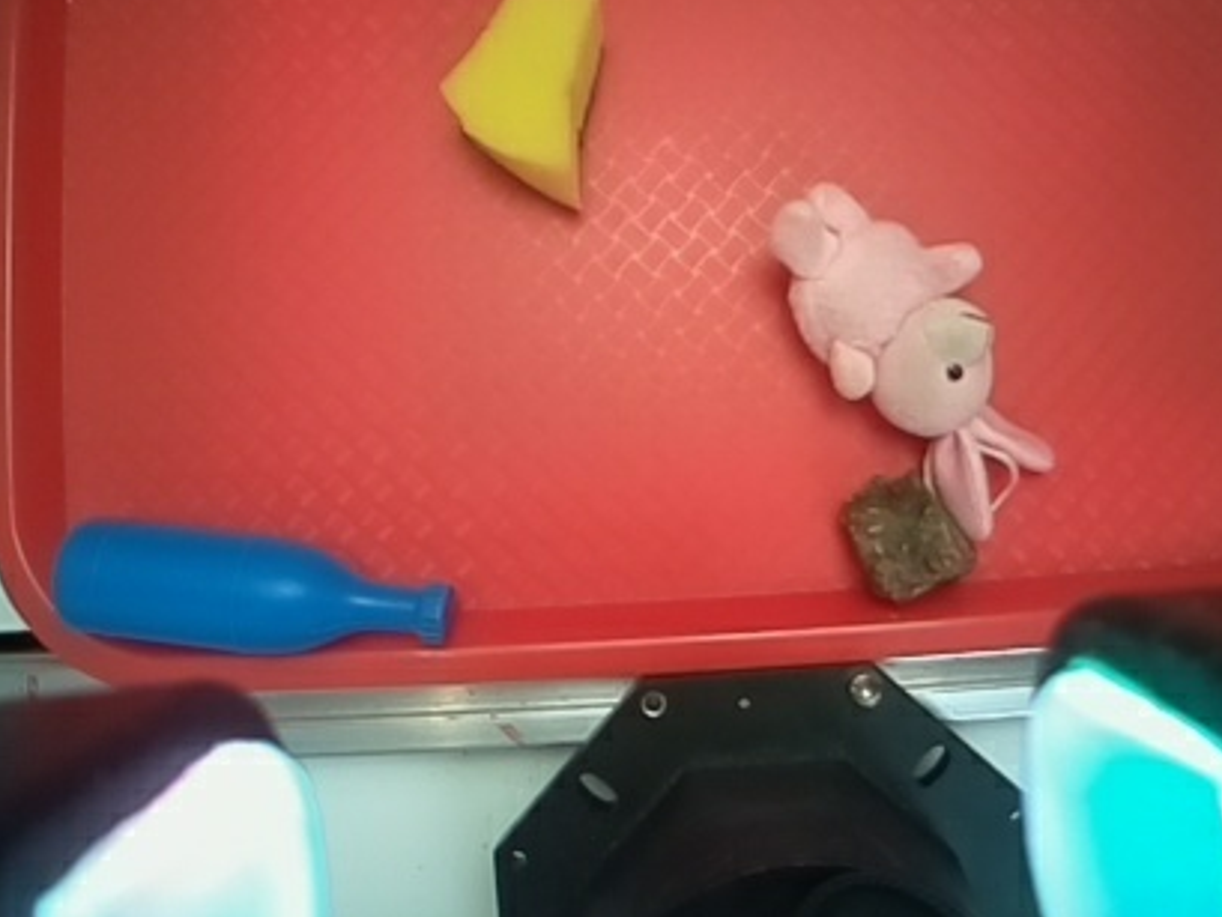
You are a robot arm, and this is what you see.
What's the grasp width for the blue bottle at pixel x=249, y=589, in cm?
3.4 cm wide.
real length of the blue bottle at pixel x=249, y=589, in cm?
11.9 cm, roughly.
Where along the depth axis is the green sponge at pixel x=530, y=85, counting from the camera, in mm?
The green sponge at pixel x=530, y=85 sits about 298 mm away.
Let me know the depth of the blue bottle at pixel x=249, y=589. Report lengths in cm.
Roughly 27.7 cm from the viewpoint.
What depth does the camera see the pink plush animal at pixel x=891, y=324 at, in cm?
Depth: 28.7 cm.
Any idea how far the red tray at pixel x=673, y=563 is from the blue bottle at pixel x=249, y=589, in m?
Somewhere around 0.123 m.
